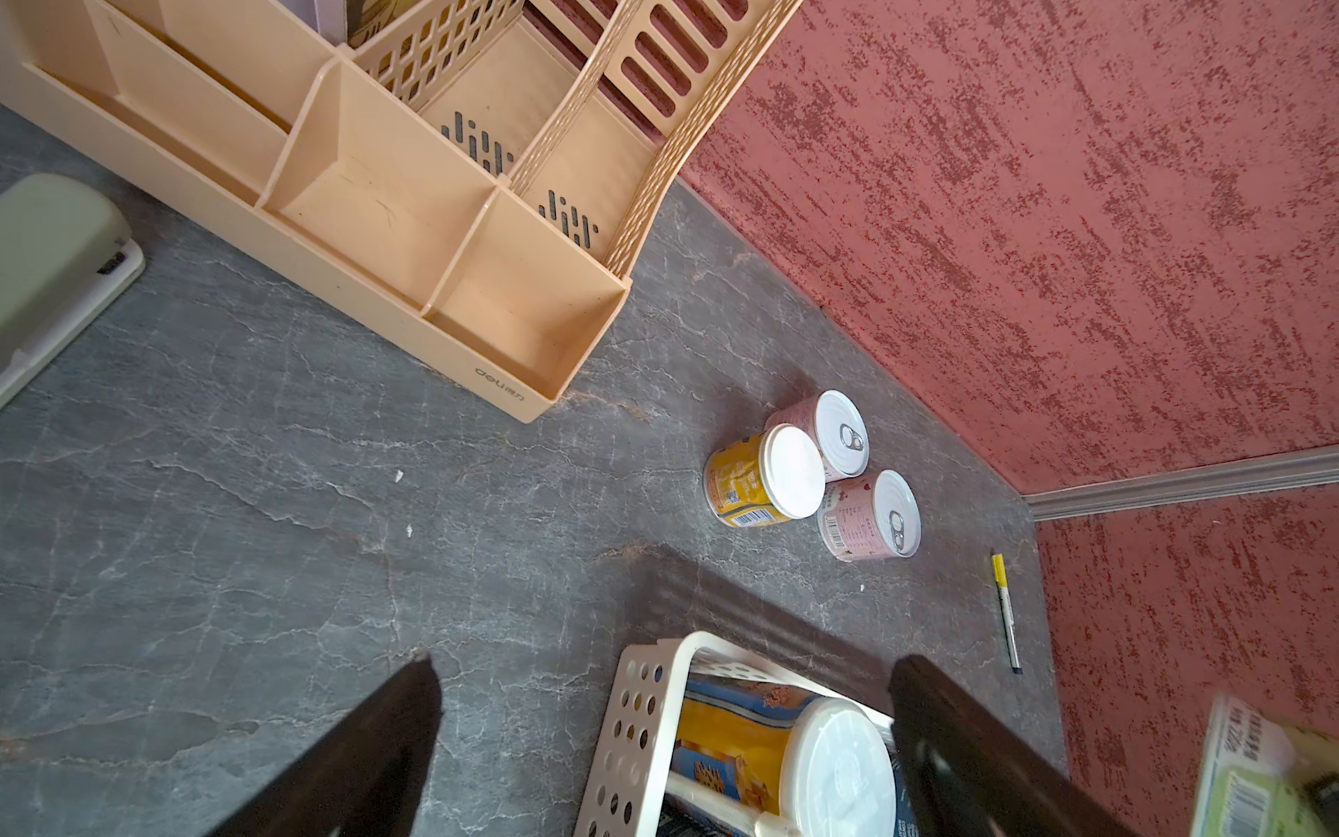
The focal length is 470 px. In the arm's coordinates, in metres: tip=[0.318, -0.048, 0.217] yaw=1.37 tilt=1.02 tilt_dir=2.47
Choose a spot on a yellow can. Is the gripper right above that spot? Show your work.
Yellow can: at (759, 473)
Where the gripper would land: (436, 645)
Gap right in the picture ≈ 0.186 m
Gap up in the picture ≈ 0.103 m
Picture right, in the arm's axes = (cos(yaw), sin(yaw)) = (cos(1.37), sin(1.37)) = (0.199, 0.980)
Picture up, in the arm's axes = (-sin(yaw), cos(yaw)) = (-0.980, 0.199)
Move = gap right × picture right + gap up × picture up = 0.186 × (0.199, 0.980) + 0.103 × (-0.980, 0.199) = (-0.064, 0.203) m
New position = tip + move = (0.318, -0.048) + (-0.064, 0.203) = (0.254, 0.155) m
Length of the move = √((-0.064)² + 0.203²) = 0.213 m
Lined up (within 0.02 m)? 0.213 ≥ 0.02, so no
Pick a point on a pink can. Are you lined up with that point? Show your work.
Pink can: at (844, 434)
Where the gripper would land: (436, 645)
Gap right in the picture ≈ 0.306 m
Gap up in the picture ≈ 0.158 m
Picture right, in the arm's axes = (cos(yaw), sin(yaw)) = (cos(1.37), sin(1.37)) = (0.199, 0.980)
Picture up, in the arm's axes = (-sin(yaw), cos(yaw)) = (-0.980, 0.199)
Move = gap right × picture right + gap up × picture up = 0.306 × (0.199, 0.980) + 0.158 × (-0.980, 0.199) = (-0.094, 0.331) m
New position = tip + move = (0.318, -0.048) + (-0.094, 0.331) = (0.224, 0.283) m
Length of the move = √((-0.094)² + 0.331²) = 0.344 m
Lined up (within 0.02 m)? 0.344 ≥ 0.02, so no
